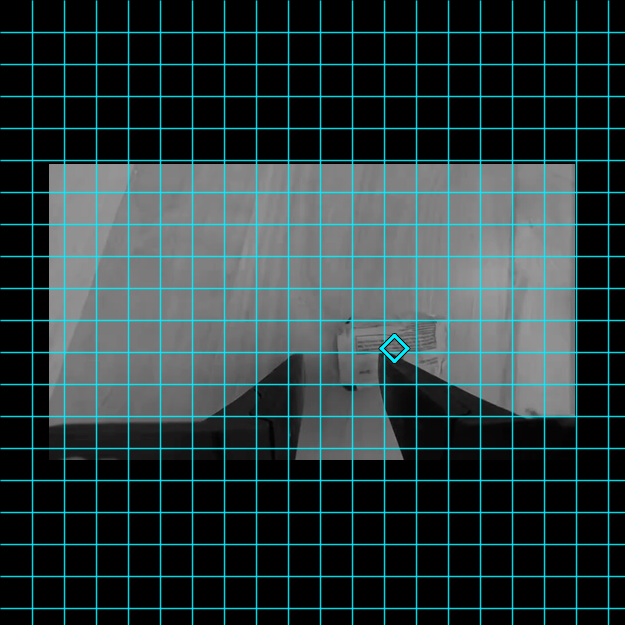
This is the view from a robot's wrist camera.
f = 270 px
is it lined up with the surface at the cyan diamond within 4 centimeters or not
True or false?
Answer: True.
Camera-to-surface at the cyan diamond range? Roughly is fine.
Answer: 11 centimeters.
